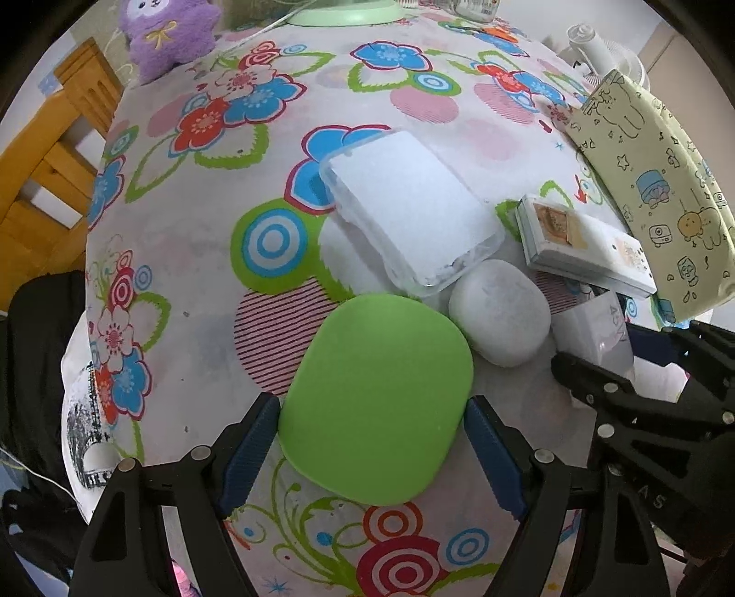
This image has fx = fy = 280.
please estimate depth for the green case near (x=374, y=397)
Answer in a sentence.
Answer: I'd say 11.1 cm.
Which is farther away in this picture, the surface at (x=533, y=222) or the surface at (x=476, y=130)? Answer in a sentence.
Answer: The surface at (x=476, y=130) is further away.
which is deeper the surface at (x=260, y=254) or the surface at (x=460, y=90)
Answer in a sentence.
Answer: The surface at (x=460, y=90) is farther.
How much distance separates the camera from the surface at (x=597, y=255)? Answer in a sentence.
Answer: The camera is 12.5 cm from the surface at (x=597, y=255).
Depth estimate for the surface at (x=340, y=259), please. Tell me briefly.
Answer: Somewhere near 14.2 cm.
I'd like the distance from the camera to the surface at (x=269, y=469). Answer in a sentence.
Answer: Its depth is about 12.0 cm.
